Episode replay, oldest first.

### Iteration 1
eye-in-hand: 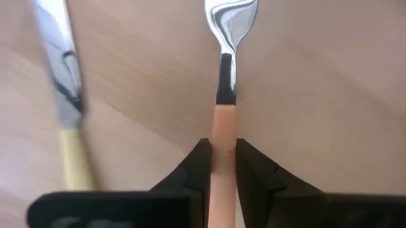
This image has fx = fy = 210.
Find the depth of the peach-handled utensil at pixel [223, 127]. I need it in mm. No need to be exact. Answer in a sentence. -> Looking through the camera, the peach-handled utensil at pixel [223, 127] is about 101 mm away.
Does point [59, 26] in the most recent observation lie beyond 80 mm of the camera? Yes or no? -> Yes.

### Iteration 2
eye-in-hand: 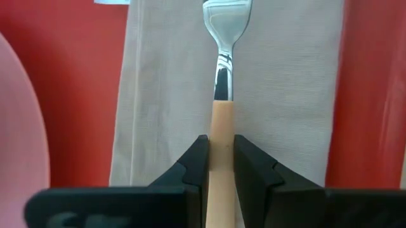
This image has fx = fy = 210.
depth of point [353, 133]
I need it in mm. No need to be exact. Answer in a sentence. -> Point [353, 133] has a depth from the camera of 94 mm.
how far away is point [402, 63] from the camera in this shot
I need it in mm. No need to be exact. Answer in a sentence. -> In camera coordinates, point [402, 63] has a depth of 84 mm.
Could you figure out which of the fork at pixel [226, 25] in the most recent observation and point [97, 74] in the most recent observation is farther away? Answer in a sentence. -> Of the fork at pixel [226, 25] in the most recent observation and point [97, 74] in the most recent observation, the one sitting further away is point [97, 74] in the most recent observation.
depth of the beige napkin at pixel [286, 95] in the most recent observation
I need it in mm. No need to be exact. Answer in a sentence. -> The z-distance from the camera to the beige napkin at pixel [286, 95] in the most recent observation is 100 mm.

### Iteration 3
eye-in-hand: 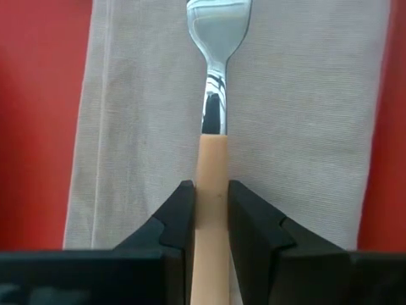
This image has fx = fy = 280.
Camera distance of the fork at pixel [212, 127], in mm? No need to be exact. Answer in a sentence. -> Along the camera's viewing axis, the fork at pixel [212, 127] is 97 mm out.
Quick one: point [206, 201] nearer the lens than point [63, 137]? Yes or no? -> Yes.
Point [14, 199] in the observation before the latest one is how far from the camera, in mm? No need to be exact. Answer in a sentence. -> The distance between the lens and point [14, 199] in the observation before the latest one is 139 mm.

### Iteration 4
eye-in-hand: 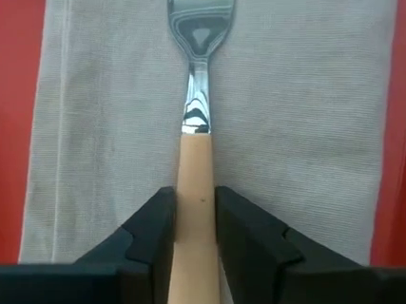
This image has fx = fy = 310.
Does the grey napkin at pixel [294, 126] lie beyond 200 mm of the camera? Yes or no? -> No.

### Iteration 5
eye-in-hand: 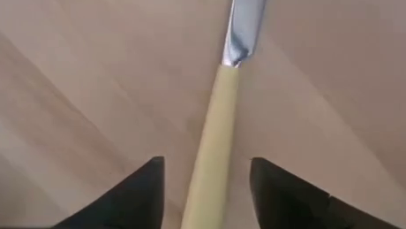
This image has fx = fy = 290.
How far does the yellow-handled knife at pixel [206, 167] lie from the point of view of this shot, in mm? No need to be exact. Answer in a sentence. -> The yellow-handled knife at pixel [206, 167] lies at roughly 145 mm from the camera.
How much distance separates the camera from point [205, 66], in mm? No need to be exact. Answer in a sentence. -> Looking through the camera, point [205, 66] is about 144 mm away.
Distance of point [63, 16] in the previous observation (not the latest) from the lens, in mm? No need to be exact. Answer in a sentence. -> The scene depth at point [63, 16] in the previous observation (not the latest) is 109 mm.
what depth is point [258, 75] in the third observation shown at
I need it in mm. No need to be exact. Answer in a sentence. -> Measured from the camera, point [258, 75] in the third observation shown is 106 mm away.
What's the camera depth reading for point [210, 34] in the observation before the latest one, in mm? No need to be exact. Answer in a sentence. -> From the lens, point [210, 34] in the observation before the latest one is about 100 mm away.
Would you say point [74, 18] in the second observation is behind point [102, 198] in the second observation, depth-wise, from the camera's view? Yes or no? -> Yes.
